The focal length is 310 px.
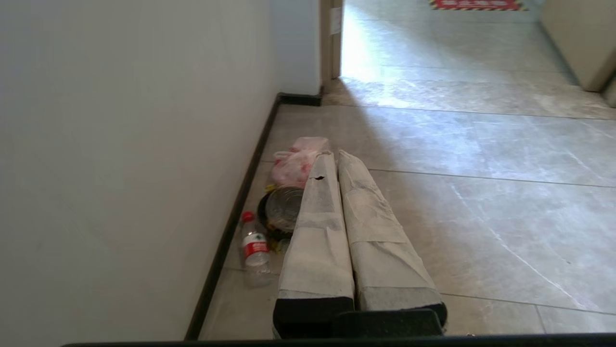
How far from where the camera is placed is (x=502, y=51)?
1649 millimetres

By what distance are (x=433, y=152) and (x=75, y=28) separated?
1.039 meters

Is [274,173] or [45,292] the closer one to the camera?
[45,292]

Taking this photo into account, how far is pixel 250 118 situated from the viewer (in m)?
0.992

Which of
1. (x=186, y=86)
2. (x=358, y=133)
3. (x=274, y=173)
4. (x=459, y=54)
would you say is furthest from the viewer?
(x=459, y=54)

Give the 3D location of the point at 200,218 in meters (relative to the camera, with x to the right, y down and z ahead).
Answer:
(-0.244, 0.091, 0.709)

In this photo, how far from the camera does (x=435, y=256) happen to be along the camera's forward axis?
2.713ft

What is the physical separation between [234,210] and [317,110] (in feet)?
2.004

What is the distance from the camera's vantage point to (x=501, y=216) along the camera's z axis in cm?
90.8

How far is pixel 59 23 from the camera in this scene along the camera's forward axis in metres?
0.335

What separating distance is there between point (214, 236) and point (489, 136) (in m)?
1.025

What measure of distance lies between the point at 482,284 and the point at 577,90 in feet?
3.748

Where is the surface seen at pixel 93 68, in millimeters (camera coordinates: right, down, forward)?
(-266, -135, 383)

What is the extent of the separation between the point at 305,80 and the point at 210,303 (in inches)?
35.16

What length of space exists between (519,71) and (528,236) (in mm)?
1007

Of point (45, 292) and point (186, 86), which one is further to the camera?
point (186, 86)

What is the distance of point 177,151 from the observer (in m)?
0.591

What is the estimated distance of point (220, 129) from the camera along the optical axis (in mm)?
773

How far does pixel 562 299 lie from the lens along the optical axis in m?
0.737

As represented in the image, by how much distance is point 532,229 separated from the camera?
2.873ft

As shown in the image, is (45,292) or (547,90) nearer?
(45,292)

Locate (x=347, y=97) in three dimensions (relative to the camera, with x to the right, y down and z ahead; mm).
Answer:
(169, -356, 1379)

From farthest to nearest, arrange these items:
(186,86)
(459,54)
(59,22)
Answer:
(459,54), (186,86), (59,22)
